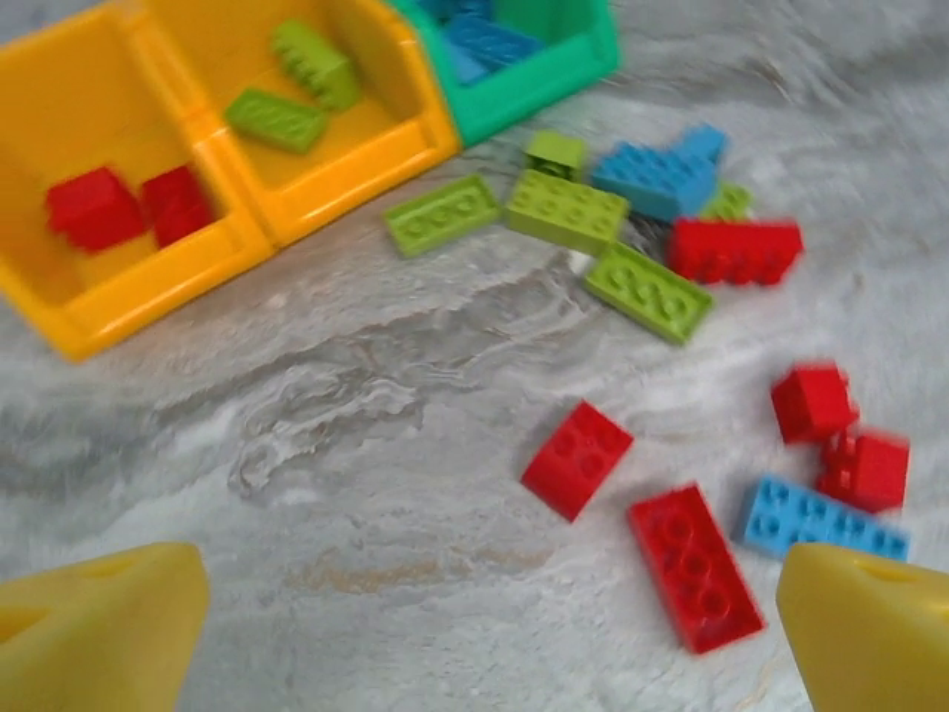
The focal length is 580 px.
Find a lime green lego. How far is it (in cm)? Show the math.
Location: (660, 300)
Edges: (598, 263), (699, 323)
Size in pixels = √((699 − 598)² + (323 − 263)²) = 117 px
Physical size ≈ 6.3 cm
Distance from the camera = focal length × physical size ÷ size in pixels = 580 × 6.3 ÷ 117 = 31.2 cm
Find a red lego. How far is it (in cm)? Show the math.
Location: (709, 604)
Edges: (656, 587), (728, 552)
Size in pixels = √((728 − 656)² + (587 − 552)²) = 80 px
Physical size ≈ 3.4 cm
Distance from the camera = focal length × physical size ÷ size in pixels = 580 × 3.4 ÷ 80 = 24.6 cm
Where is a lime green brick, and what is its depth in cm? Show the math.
Location: (463, 206)
Edges: (392, 237), (492, 194)
Size in pixels = √((492 − 392)² + (237 − 194)²) = 109 px
Physical size ≈ 6.5 cm
Distance from the camera = focal length × physical size ÷ size in pixels = 580 × 6.5 ÷ 109 = 34.6 cm
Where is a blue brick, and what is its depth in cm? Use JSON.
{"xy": [782, 512], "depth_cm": 25.2}
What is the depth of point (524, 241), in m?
0.344
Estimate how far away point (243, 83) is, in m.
0.407
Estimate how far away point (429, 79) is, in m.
0.320
